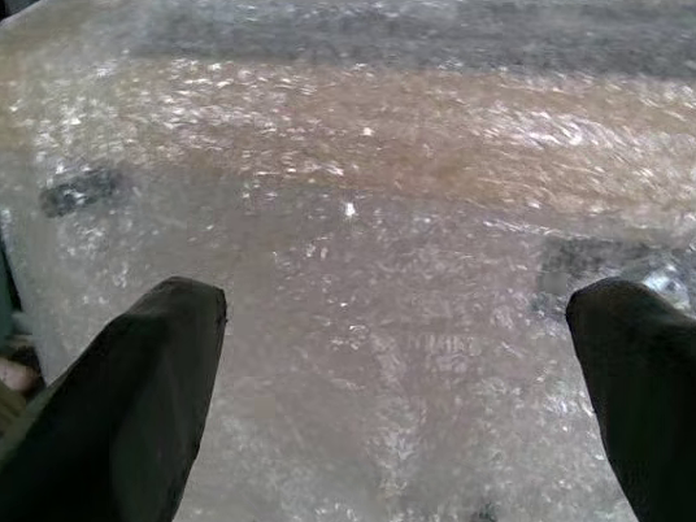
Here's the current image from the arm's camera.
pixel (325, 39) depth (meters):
0.23
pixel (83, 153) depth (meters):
0.27
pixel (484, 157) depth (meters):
0.21
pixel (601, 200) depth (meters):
0.21
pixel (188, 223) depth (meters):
0.26
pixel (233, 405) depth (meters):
0.29
